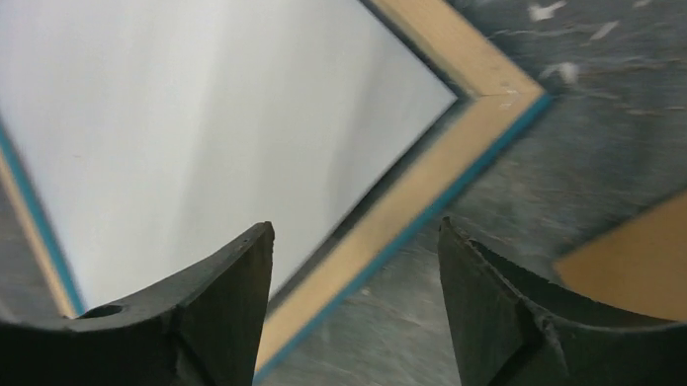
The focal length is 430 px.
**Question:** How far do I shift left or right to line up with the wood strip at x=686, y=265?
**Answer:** That's 108 millimeters to the right.

